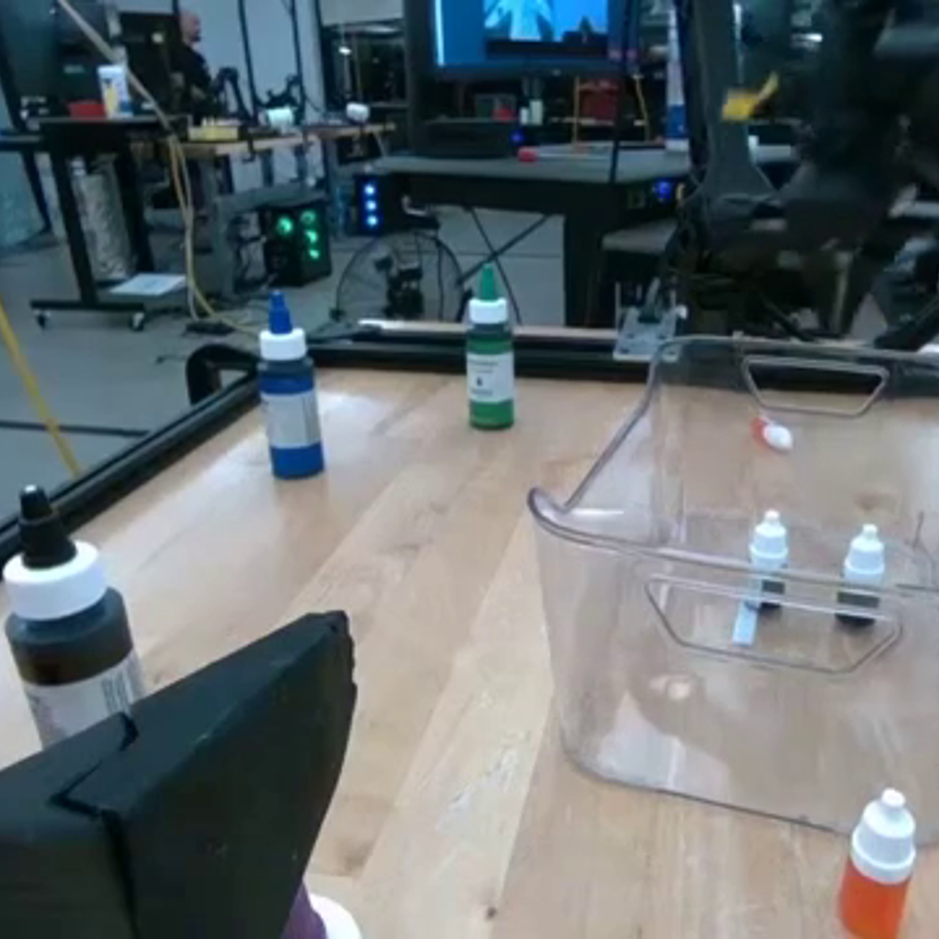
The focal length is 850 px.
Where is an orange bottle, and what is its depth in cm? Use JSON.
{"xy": [882, 838], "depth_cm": 23.3}
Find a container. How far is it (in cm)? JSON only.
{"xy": [778, 729], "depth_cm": 28.1}
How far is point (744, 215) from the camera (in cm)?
55.3
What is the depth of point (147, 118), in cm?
358.1
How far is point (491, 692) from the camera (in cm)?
35.2
